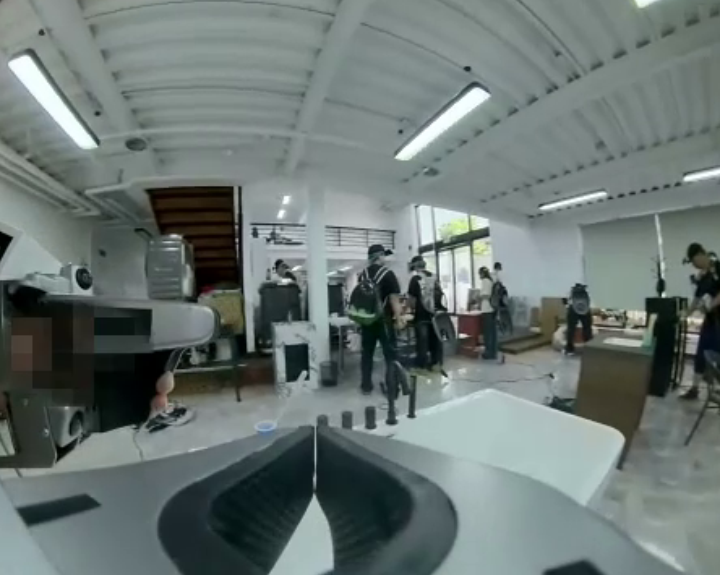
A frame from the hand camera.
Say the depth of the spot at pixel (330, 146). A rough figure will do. About 105 in.
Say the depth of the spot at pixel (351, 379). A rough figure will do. About 116 in.
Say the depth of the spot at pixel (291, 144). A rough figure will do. About 96 in.
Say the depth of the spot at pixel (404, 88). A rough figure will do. About 72 in.
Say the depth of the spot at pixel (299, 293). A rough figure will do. About 126 in.
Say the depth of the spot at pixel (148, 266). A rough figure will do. About 92 in.
